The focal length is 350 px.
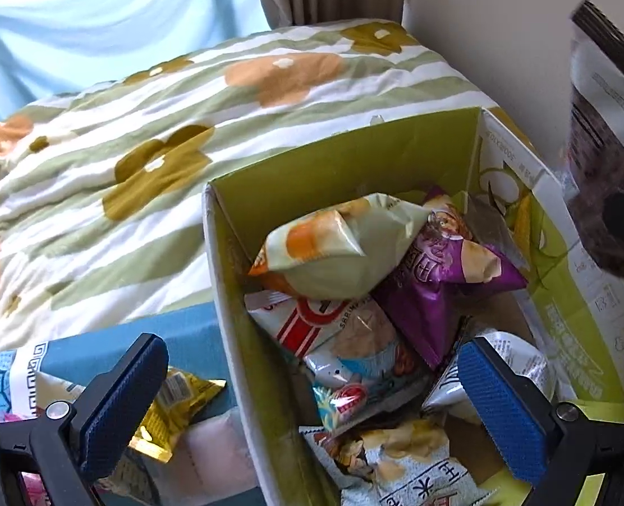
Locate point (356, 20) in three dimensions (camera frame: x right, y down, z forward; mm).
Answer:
(154, -816, 1011)

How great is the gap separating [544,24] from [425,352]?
0.82 metres

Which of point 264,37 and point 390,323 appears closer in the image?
point 390,323

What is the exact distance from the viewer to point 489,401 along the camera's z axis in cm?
8.5

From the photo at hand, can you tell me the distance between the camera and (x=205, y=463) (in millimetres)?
219

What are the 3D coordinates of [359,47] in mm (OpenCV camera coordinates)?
(137, -589, 860)

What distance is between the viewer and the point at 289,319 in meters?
0.22

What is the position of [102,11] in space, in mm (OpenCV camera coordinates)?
(-765, -865, 847)

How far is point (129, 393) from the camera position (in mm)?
82

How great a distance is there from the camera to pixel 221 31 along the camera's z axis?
3.652ft

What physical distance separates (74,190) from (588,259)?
909 millimetres

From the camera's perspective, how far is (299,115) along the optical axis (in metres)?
0.72

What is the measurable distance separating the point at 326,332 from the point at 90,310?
1.595 ft

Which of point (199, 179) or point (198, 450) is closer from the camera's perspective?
point (198, 450)

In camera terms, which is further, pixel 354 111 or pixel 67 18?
pixel 67 18

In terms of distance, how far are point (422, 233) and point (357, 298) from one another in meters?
0.07

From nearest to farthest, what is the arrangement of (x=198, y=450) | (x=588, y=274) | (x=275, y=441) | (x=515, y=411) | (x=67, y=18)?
1. (x=515, y=411)
2. (x=275, y=441)
3. (x=588, y=274)
4. (x=198, y=450)
5. (x=67, y=18)

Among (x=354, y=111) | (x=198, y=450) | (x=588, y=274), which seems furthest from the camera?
(x=354, y=111)

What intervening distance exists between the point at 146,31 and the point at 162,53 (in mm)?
116

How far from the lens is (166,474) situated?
21.8 cm

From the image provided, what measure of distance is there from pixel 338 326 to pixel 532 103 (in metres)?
0.85

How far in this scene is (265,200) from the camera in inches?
10.32

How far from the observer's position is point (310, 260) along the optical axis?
20.9 cm
